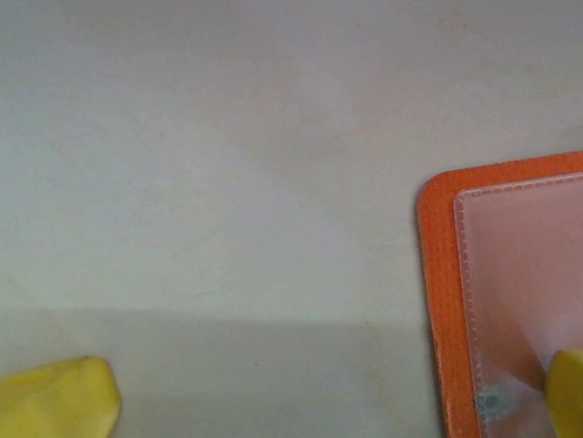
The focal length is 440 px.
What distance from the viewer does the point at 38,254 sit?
9.2 centimetres

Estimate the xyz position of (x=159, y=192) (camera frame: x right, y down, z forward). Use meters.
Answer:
(-0.027, -0.006, 0.092)

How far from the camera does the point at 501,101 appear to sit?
9.2 cm

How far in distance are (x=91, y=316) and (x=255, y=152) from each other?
0.048 meters

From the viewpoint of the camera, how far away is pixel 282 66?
0.296 ft

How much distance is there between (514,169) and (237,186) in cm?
5.9

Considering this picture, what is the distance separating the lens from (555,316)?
0.096 meters

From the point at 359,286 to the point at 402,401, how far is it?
0.092 feet

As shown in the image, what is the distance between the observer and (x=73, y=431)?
8.7 cm

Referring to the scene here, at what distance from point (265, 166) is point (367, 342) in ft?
0.144

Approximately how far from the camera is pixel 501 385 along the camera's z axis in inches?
3.82

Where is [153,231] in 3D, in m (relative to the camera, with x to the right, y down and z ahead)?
(-0.028, 0.003, 0.092)

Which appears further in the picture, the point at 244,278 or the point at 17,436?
the point at 244,278

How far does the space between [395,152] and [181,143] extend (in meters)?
0.045

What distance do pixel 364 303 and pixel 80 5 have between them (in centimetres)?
8.4

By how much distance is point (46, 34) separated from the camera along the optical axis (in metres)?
0.089

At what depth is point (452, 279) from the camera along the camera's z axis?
3.68 inches

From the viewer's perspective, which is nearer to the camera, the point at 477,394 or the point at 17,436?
the point at 17,436

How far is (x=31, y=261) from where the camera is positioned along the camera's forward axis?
0.303ft

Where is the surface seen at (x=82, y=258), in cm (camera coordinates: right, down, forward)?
(-4.3, 0.8, 9.3)
